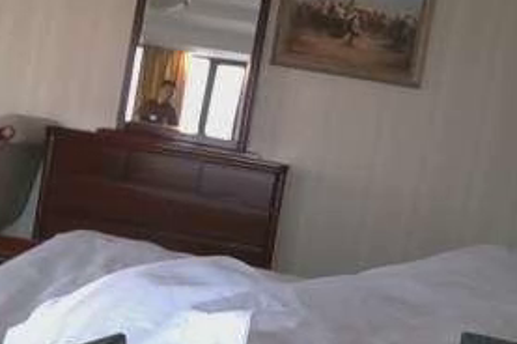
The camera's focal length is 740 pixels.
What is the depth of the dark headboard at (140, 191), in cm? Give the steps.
Actual span ≈ 112.1 cm
Endpoints: (43, 179), (278, 209)
Apparent span = √((278 - 43)² + (209 - 179)²) = 237 px
Depth = focal length × actual span / apparent span = 740 × 112.1 / 237 = 350.0 cm
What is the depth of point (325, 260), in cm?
391.0
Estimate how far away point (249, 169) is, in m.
3.452
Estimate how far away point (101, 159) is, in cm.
347.0
